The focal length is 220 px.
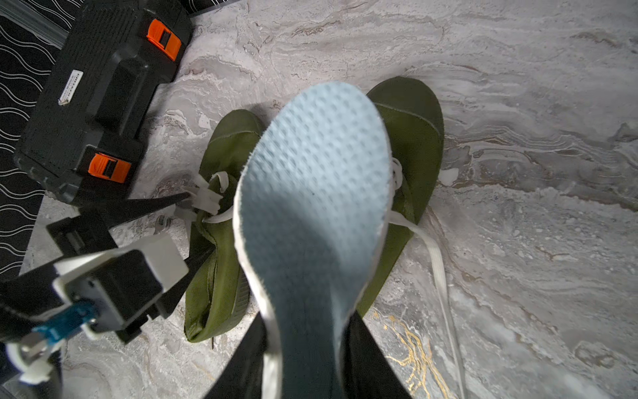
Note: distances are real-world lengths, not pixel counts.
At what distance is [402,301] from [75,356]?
514mm

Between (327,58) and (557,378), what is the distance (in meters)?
0.372

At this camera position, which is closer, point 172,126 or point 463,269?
point 463,269

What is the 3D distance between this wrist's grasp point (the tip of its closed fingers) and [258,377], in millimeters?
29

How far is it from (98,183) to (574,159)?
0.601 metres

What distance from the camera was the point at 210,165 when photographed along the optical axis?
0.963 feet

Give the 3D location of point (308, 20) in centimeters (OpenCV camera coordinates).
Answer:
(0.0, -24.3, 33.2)

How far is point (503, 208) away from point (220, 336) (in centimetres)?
33.6

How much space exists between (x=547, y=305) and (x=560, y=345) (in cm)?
2.7

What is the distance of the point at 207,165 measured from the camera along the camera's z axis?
0.966 ft

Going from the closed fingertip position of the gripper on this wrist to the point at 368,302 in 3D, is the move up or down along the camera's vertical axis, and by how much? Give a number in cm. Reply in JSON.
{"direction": "down", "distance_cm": 4.1}

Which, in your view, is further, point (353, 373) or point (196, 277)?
point (196, 277)

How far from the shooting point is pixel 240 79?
35.6cm

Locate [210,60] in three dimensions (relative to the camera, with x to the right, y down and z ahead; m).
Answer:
(-0.172, -0.221, 0.391)

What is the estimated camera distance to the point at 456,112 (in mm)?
236

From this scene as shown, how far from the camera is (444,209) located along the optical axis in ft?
0.723

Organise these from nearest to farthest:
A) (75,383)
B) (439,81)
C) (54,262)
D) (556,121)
(54,262)
(556,121)
(439,81)
(75,383)

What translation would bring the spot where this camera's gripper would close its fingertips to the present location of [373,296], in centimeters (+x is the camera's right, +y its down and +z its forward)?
(5.7, 3.5, 10.7)

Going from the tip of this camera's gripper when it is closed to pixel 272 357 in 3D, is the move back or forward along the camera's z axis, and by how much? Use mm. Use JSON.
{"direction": "back", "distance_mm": 18}

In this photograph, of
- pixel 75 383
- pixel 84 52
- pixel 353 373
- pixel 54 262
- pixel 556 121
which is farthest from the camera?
pixel 84 52

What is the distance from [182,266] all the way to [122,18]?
44.4 centimetres

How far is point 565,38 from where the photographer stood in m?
0.216

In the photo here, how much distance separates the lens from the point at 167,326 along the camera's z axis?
0.311 meters

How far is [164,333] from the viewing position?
0.310 metres

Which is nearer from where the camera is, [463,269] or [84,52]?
[463,269]

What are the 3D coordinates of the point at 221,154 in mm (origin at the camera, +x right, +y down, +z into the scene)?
(-114, -49, 290)

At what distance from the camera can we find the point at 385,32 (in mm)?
284
